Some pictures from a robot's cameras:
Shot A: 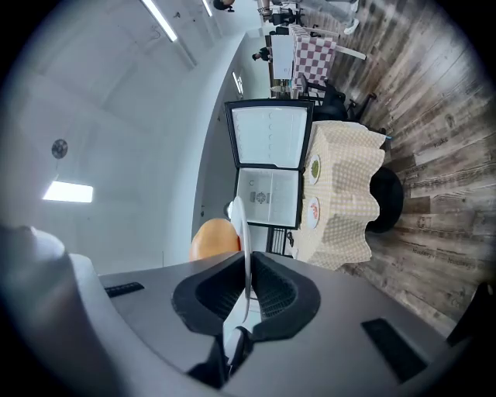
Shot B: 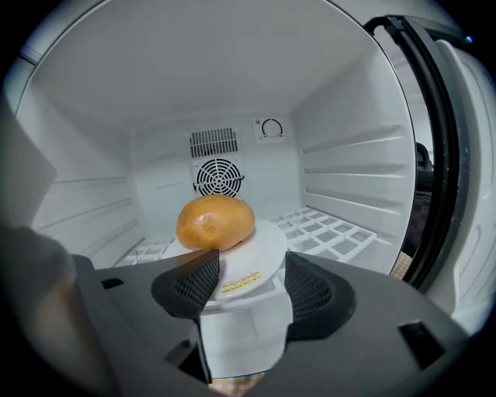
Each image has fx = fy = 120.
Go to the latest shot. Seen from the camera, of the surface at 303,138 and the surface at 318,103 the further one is the surface at 303,138.
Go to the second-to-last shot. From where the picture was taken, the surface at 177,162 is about 77.3 in away.
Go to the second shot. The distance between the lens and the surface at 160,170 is 7.4 in.
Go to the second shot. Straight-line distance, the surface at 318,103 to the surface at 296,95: 1.6 in.
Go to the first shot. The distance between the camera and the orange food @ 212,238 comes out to 4.9 in.
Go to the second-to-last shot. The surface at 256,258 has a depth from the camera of 3.7 in.
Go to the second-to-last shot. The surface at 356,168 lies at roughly 14.2 in from the camera.
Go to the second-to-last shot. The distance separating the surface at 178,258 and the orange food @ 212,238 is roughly 91.9 in.
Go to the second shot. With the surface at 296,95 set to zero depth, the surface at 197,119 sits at 1.4 in.
